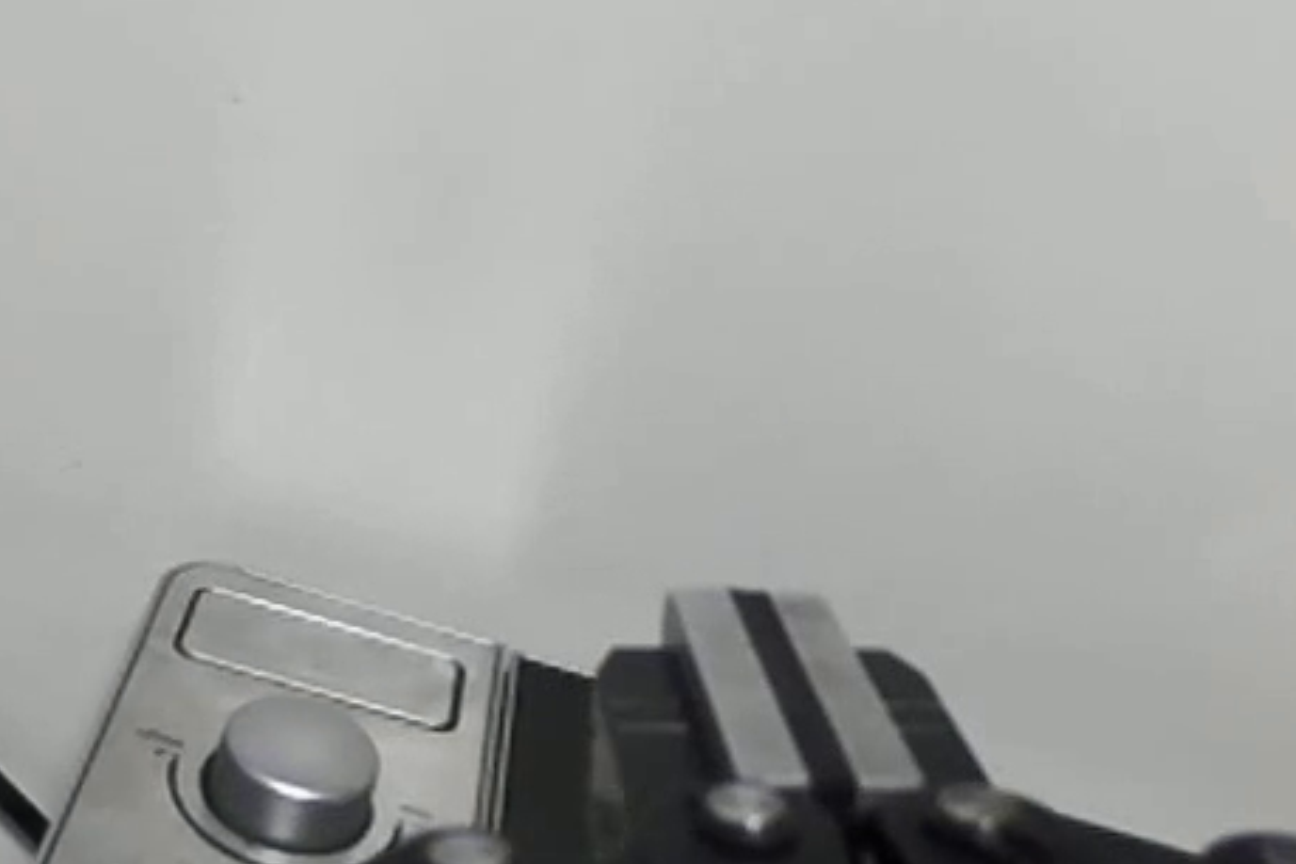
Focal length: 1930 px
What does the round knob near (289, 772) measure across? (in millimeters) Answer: 31 mm
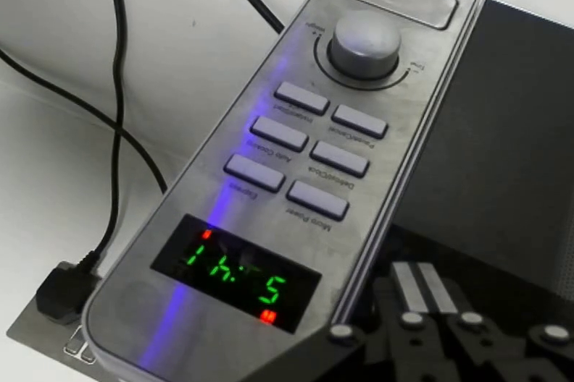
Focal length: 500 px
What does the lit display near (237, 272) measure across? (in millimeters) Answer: 24 mm
